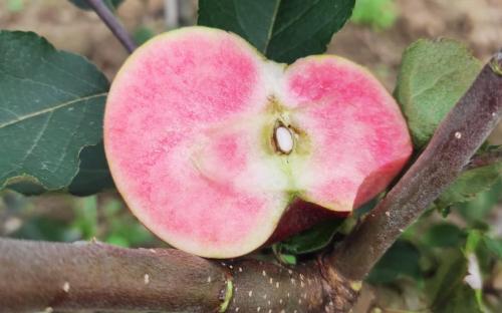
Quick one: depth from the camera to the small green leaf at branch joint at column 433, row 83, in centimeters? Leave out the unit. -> 24.5
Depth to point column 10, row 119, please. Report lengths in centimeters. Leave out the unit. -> 24.2
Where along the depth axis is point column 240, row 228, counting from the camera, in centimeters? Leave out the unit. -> 22.4
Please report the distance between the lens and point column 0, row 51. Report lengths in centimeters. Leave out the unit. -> 24.7
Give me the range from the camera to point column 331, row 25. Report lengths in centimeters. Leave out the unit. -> 25.5
